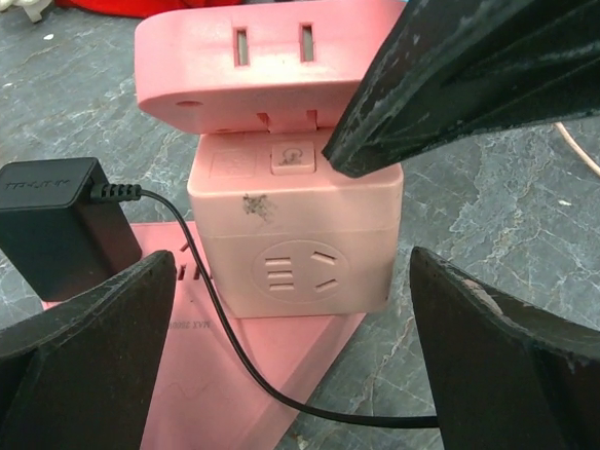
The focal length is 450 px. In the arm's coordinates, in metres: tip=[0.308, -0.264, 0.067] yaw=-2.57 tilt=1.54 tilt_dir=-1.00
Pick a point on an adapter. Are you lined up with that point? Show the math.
Adapter: at (65, 239)
Where the gripper would land if lowered straight down: (291, 260)
Gap right in the picture: about -0.073 m
Gap up in the picture: about 0.003 m
Picture right, in the arm's axes = (cos(yaw), sin(yaw)) = (cos(-2.57), sin(-2.57)) = (-0.841, -0.541)
Picture up, in the arm's axes = (-sin(yaw), cos(yaw)) = (0.541, -0.841)
Move = gap right * picture right + gap up * picture up = -0.073 * (-0.841, -0.541) + 0.003 * (0.541, -0.841) = (0.063, 0.037) m
Target = tip + move = (0.308, -0.264) + (0.063, 0.037) = (0.371, -0.227) m
Length of the move = sqrt(0.063^2 + 0.037^2) = 0.073 m
Lined up (within 0.02 m)? 0.073 >= 0.02, so no
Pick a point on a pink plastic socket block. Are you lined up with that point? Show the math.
Pink plastic socket block: at (250, 70)
Where the gripper would land if lowered straight down: (291, 260)
Gap right in the picture: about -0.001 m
Gap up in the picture: about -0.005 m, ignoring height (the point only appears above the landing spot because of the viewpoint)
Picture right, in the arm's axes = (cos(yaw), sin(yaw)) = (cos(-2.57), sin(-2.57)) = (-0.841, -0.541)
Picture up, in the arm's axes = (-sin(yaw), cos(yaw)) = (0.541, -0.841)
Move = gap right * picture right + gap up * picture up = -0.001 * (-0.841, -0.541) + (-0.005) * (0.541, -0.841) = (-0.002, 0.005) m
Target = tip + move = (0.308, -0.264) + (-0.002, 0.005) = (0.306, -0.259) m
Length of the move = sqrt((-0.002)^2 + 0.005^2) = 0.005 m
Lined up (within 0.02 m)? 0.005 < 0.02, so yes
